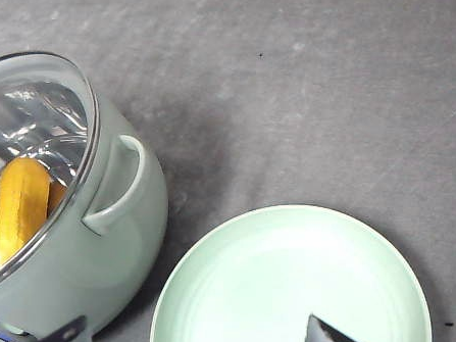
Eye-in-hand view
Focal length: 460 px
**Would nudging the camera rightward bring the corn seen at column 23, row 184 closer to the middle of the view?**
no

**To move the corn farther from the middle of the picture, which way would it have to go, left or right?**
left

